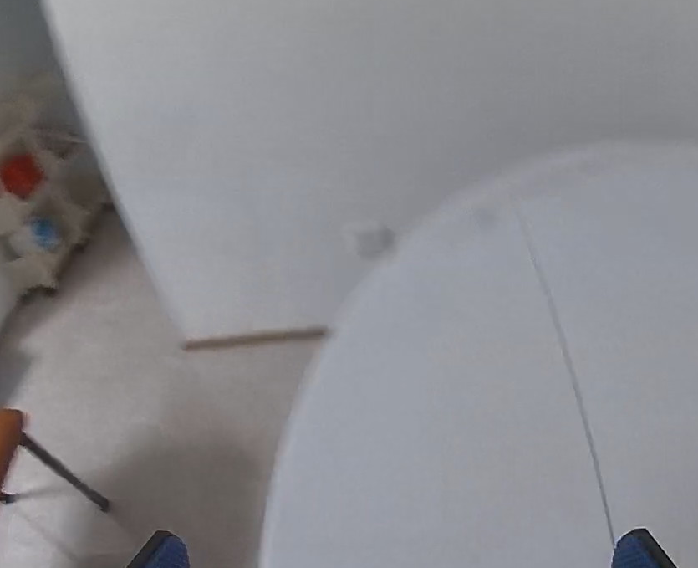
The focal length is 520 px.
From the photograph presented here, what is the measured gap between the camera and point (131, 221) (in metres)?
1.242

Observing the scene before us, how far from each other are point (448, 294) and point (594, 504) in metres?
0.216

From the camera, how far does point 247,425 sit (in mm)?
1267

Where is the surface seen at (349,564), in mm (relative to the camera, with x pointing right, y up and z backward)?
(-2, -162, -272)

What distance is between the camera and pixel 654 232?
18.26 inches

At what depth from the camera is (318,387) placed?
382 mm

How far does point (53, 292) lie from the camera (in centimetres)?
199.4

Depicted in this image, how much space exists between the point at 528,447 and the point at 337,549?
13.9cm

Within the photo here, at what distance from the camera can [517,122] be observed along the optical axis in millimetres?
1030

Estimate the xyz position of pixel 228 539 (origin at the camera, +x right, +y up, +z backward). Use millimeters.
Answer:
(-279, -550, -1030)

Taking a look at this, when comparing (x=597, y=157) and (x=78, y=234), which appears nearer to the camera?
(x=597, y=157)

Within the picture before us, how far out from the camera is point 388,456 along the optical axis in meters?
0.325

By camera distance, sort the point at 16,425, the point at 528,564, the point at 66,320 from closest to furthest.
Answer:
the point at 528,564 < the point at 16,425 < the point at 66,320

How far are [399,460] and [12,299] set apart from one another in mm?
2214

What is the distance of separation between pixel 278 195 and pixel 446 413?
924 mm

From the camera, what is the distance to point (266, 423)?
1.262 metres

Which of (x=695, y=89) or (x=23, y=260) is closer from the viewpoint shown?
(x=695, y=89)

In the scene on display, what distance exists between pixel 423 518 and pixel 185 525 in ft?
3.227

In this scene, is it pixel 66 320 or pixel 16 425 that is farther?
pixel 66 320

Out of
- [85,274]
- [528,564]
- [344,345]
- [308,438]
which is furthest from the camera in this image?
[85,274]

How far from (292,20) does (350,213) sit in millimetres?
473

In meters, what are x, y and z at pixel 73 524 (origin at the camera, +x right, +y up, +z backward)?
(-0.741, -0.582, -1.115)

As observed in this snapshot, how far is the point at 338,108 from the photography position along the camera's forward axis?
3.434 ft
